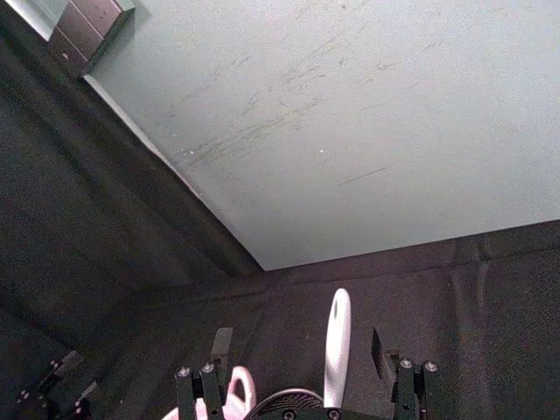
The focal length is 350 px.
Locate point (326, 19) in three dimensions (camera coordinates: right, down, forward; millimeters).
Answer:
(79, -316, 566)

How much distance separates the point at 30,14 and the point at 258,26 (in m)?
0.552

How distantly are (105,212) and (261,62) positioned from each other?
555 millimetres

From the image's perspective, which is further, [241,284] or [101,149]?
[101,149]

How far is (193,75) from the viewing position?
0.732 metres

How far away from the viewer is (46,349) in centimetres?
80.0

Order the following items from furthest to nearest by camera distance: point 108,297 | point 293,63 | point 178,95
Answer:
point 108,297
point 178,95
point 293,63

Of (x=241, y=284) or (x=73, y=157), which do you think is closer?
(x=241, y=284)

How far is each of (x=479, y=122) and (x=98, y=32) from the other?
75.3 cm

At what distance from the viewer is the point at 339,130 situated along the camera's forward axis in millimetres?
692

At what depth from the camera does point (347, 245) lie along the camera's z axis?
35.42 inches

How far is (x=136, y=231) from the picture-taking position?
0.929m

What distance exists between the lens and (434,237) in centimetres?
77.9

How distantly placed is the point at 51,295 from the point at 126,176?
33.8 cm

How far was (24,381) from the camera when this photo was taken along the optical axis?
29.89 inches

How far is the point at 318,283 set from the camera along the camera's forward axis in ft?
1.514

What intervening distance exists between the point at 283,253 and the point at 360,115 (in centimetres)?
50.0

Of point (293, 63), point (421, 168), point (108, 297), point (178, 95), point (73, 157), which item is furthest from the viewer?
point (108, 297)

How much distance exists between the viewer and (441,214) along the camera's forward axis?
28.87 inches

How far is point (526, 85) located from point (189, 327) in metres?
0.664

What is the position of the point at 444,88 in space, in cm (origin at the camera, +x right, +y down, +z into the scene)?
(27.5, -20.3, 57.0)

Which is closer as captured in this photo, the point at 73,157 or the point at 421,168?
the point at 421,168

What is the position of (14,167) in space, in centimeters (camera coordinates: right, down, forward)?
(-60.5, -9.8, 77.9)
